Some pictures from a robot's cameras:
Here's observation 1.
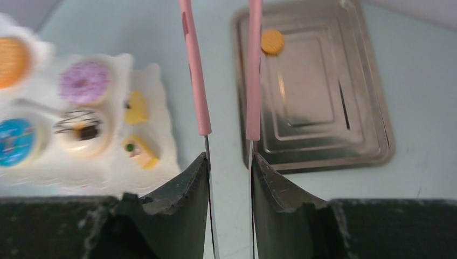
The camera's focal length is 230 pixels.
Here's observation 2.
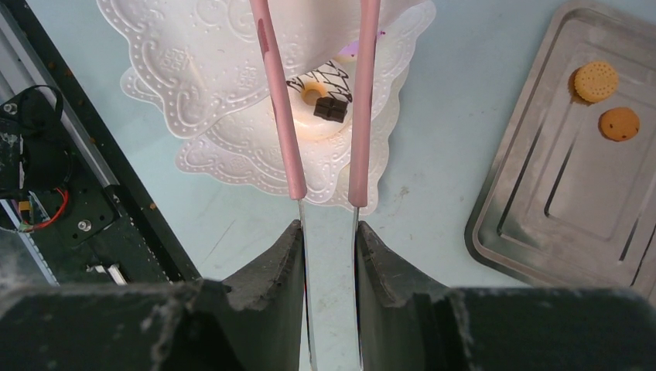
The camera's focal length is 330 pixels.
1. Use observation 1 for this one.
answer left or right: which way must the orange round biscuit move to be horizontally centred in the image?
right
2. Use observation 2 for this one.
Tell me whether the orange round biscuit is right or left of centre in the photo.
right
